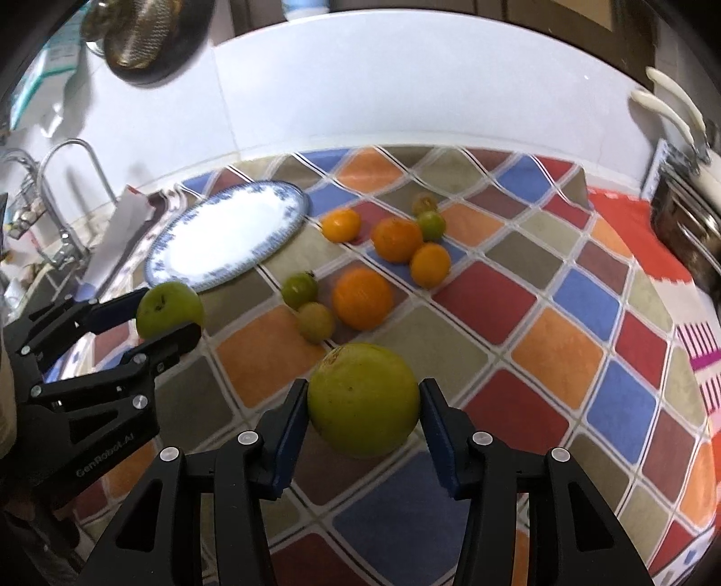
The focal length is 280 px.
> ok so the cloth @ column 563, row 356 and the surface at column 403, row 249, which one is further away from the camera in this shot
surface at column 403, row 249
> From the camera, how far is the surface at column 438, row 294 in centimeters? Round it.
21
> Please report the distance between the lens and the surface at column 277, row 367. I need it in centimeters. Round it.
18
> Give me the depth of the surface at column 542, row 468. I need it in centimeters. Round it.
6
> What depth would a depth sensor at the camera report for the surface at column 444, row 439 in centimeters? Round it.
8
> What is the distance between the surface at column 536, row 145 and the cloth @ column 563, row 356, measured point to point in centimeters? Round it.
33
